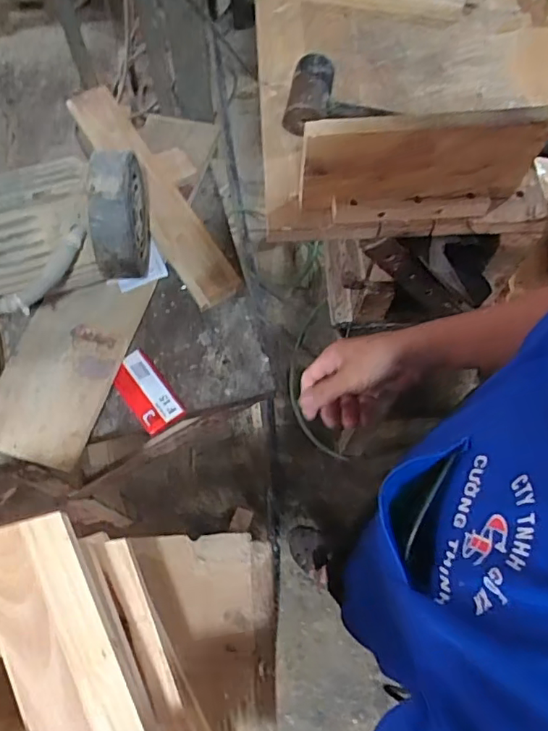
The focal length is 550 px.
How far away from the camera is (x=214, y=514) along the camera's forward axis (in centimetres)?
148.2

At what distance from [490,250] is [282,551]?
1013mm

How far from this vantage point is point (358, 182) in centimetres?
57.0

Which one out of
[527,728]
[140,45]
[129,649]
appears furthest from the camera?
[140,45]

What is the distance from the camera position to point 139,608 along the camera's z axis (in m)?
0.51

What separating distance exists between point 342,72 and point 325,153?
9.11 inches

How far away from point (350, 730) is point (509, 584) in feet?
4.26

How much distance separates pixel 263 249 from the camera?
175.0 centimetres

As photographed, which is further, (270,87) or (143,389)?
(143,389)

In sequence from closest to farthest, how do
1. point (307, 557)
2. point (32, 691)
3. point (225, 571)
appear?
point (32, 691)
point (225, 571)
point (307, 557)

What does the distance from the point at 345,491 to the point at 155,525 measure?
20.85 inches

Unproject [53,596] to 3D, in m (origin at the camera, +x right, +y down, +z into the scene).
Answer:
(-0.178, 0.187, 0.435)

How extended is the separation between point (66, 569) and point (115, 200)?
1.510ft

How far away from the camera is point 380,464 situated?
159.9 cm

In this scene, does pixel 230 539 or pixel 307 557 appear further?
pixel 307 557

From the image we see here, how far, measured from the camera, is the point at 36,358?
81.5 centimetres

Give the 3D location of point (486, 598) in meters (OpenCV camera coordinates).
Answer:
(0.094, 0.103, 0.246)

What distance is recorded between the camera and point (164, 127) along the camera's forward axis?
1.01 m

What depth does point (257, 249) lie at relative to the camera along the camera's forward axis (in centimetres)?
173.5

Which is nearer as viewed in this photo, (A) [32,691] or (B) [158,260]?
(A) [32,691]

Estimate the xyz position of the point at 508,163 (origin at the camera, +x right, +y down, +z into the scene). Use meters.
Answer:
(0.235, -0.203, 0.565)

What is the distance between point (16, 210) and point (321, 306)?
993 millimetres

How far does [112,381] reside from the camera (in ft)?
2.63
